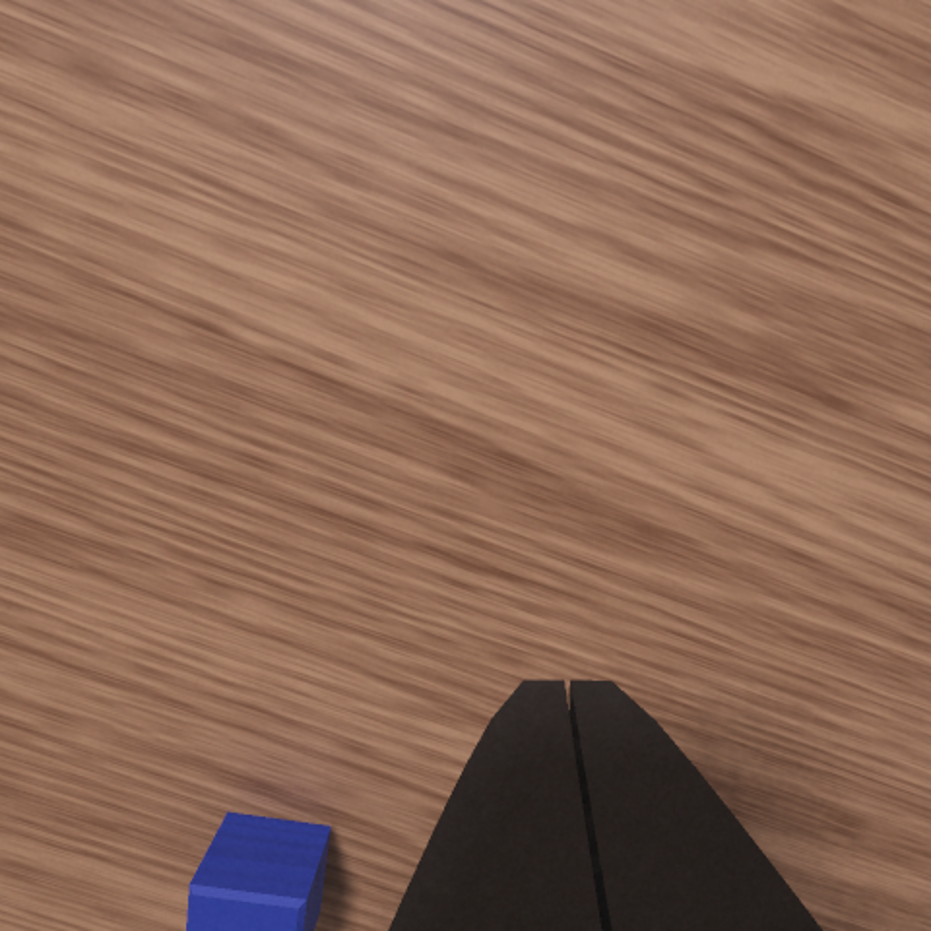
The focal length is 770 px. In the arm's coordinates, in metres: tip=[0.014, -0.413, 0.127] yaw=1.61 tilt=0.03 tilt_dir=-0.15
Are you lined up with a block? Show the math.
Block: pixel (260, 875)
Going straight down, the gripper lands at: (550, 566)
Offset right in the image ≈ -0.069 m
Offset up in the image ≈ -0.071 m
Image right, in the arm's axes = (cos(yaw), sin(yaw)) = (cos(1.61), sin(1.61)) = (-0.039, 0.999)
Image up, in the arm's axes = (-sin(yaw), cos(yaw)) = (-0.999, -0.039)
Move = offset right × image right + offset up × image up = -0.069 × (-0.039, 0.999) + (-0.071) × (-0.999, -0.039) = (0.074, -0.066) m
New position = tip + move = (0.014, -0.413) + (0.074, -0.066) = (0.088, -0.479) m
Distance to move = √(0.074² + (-0.066)²) = 0.099 m
Lined up (within 0.02 m)? 0.099 ≥ 0.02, so no
